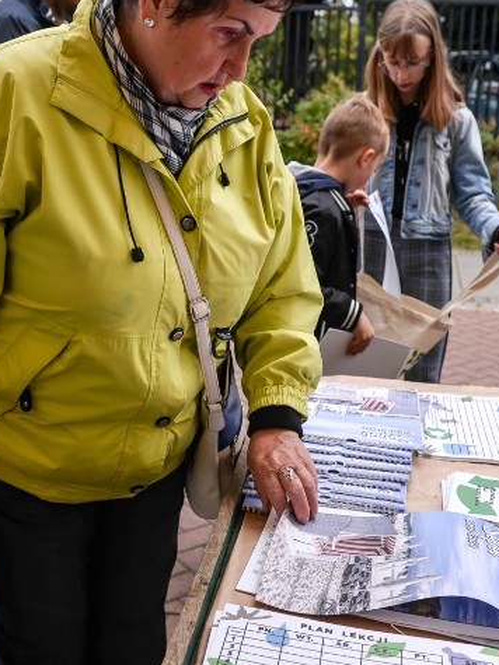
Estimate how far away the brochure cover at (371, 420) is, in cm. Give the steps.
Opposite edges: (308, 406), (423, 421)
Real size ≈ 25.7 cm
Apparent size = √((423 − 308)² + (421 − 406)²) = 116 px
Focal length ≈ 920 px
Depth = focal length × real size / apparent size = 920 × 25.7 / 116 = 203.8 cm
